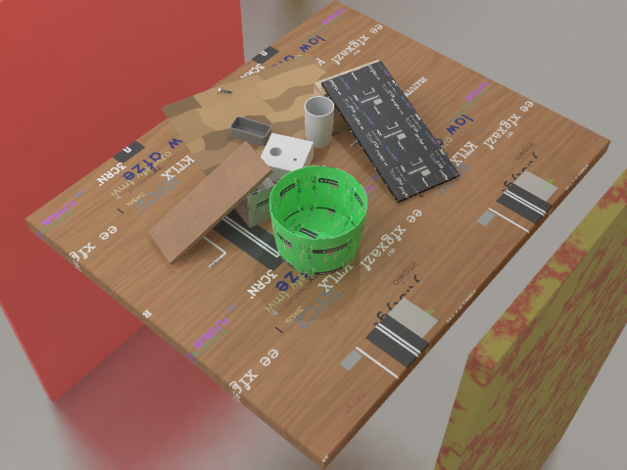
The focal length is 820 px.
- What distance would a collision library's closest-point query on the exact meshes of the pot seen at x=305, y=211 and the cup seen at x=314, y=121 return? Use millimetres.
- about 125 mm
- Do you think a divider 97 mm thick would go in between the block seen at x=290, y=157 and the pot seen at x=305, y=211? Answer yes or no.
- no
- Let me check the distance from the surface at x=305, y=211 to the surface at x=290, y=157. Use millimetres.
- about 96 mm
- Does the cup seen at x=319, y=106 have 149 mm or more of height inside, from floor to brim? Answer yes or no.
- no
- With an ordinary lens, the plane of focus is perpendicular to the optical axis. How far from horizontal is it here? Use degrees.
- about 39°
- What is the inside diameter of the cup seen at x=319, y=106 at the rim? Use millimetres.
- about 44 mm
